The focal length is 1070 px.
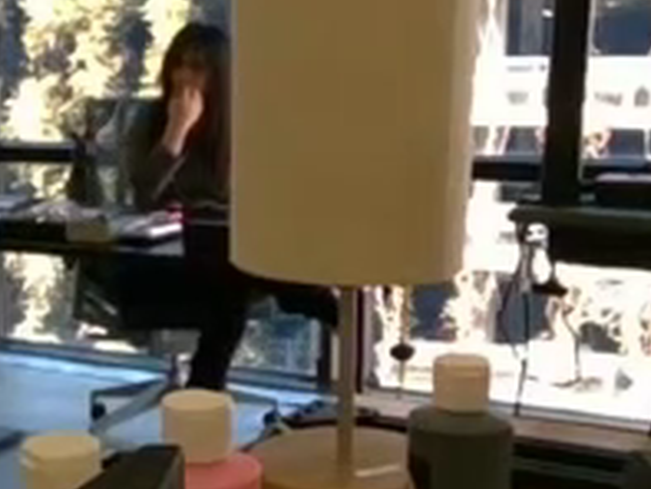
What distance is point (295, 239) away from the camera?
2.182 feet

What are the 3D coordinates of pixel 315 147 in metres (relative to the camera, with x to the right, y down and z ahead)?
(-0.007, -0.058, 0.651)

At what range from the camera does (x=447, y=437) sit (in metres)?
0.482

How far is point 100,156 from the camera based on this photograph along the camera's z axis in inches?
135.22

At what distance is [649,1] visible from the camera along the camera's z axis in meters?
3.015

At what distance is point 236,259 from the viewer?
69.6cm

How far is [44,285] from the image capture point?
4.053m

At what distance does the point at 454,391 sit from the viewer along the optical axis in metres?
0.495

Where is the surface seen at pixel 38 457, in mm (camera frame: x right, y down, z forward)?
(-95, 71, 348)

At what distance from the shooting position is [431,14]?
0.631 m

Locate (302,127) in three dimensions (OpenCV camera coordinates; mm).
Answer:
(-15, -70, 651)

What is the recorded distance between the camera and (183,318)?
268.5 centimetres
